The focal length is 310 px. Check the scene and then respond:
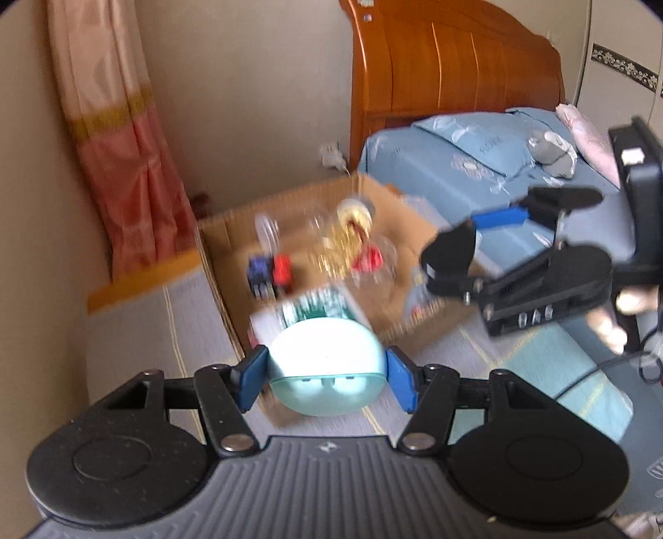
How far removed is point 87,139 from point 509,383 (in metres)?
0.795

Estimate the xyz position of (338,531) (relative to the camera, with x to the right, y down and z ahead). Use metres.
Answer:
(0.002, 0.040, 0.036)

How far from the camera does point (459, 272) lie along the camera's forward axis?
0.214 meters

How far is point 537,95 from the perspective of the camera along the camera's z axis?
130.1 centimetres

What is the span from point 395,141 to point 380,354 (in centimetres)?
99.8

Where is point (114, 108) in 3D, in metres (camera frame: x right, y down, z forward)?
(-0.458, -0.366, 0.467)

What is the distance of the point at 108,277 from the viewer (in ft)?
2.100

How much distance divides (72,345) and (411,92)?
1.251 m

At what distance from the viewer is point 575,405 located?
0.823 feet

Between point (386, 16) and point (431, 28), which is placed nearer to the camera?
point (386, 16)

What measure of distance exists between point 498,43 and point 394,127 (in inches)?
33.26

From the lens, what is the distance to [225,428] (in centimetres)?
6.4

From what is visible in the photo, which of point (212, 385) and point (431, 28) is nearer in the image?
point (212, 385)

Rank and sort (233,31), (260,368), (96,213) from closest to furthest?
1. (260,368)
2. (96,213)
3. (233,31)

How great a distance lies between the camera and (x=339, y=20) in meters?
0.841

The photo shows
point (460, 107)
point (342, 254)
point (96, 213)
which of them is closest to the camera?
point (342, 254)

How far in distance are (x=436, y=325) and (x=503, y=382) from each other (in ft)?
0.679

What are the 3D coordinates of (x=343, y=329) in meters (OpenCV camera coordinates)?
(0.007, 0.024, 0.141)

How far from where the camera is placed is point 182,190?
0.825 meters

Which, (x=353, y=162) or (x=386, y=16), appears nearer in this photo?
(x=386, y=16)

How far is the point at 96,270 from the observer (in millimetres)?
567

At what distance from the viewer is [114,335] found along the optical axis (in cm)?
31.6
